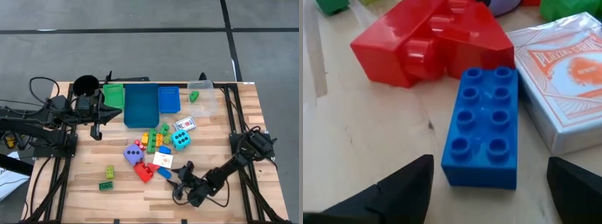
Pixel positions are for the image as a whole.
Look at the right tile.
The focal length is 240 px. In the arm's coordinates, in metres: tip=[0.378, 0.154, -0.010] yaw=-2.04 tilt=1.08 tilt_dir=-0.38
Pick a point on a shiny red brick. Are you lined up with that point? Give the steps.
Shiny red brick: at (428, 36)
Where the gripper would land if lowered straight down: (492, 165)
Gap right in the image ~ -0.037 m
Gap up in the image ~ 0.098 m
Image right, in the arm's axes = (cos(yaw), sin(yaw)) = (cos(-2.04), sin(-2.04)) = (-0.452, -0.892)
Image up, in the arm's axes = (-sin(yaw), cos(yaw)) = (0.892, -0.452)
Move = gap right * image right + gap up * image up = -0.037 * (-0.452, -0.892) + 0.098 * (0.892, -0.452) = (0.104, -0.011) m
New position = tip + move = (0.378, 0.154) + (0.104, -0.011) = (0.482, 0.143) m
Distance to move = sqrt(0.104**2 + (-0.011)**2) = 0.105 m
Lined up (within 0.02 m)? 0.105 >= 0.02, so no
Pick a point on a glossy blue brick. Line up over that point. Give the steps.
Glossy blue brick: at (482, 128)
Where the gripper would land if lowered straight down: (492, 165)
Gap right in the image ~ -0.004 m
Gap up in the image ~ 0.014 m
Image right, in the arm's axes = (cos(yaw), sin(yaw)) = (cos(-2.04), sin(-2.04)) = (-0.452, -0.892)
Image up, in the arm's axes = (-sin(yaw), cos(yaw)) = (0.892, -0.452)
Move = gap right * image right + gap up * image up = -0.004 * (-0.452, -0.892) + 0.014 * (0.892, -0.452) = (0.014, -0.003) m
New position = tip + move = (0.378, 0.154) + (0.014, -0.003) = (0.392, 0.151) m
Distance to move = sqrt(0.014**2 + (-0.003)**2) = 0.014 m
Already lined up (within 0.02 m)? 0.014 < 0.02, so yes
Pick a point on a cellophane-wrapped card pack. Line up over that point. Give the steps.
Cellophane-wrapped card pack: at (597, 77)
Where the gripper would land if lowered straight down: (492, 165)
Gap right in the image ~ 0.057 m
Gap up in the image ~ 0.041 m
Image right, in the arm's axes = (cos(yaw), sin(yaw)) = (cos(-2.04), sin(-2.04)) = (-0.452, -0.892)
Image up, in the arm's axes = (-sin(yaw), cos(yaw)) = (0.892, -0.452)
Move = gap right * image right + gap up * image up = 0.057 * (-0.452, -0.892) + 0.041 * (0.892, -0.452) = (0.011, -0.069) m
New position = tip + move = (0.378, 0.154) + (0.011, -0.069) = (0.389, 0.085) m
Distance to move = sqrt(0.011**2 + (-0.069)**2) = 0.070 m
Already lined up (within 0.02 m)? 0.070 >= 0.02, so no
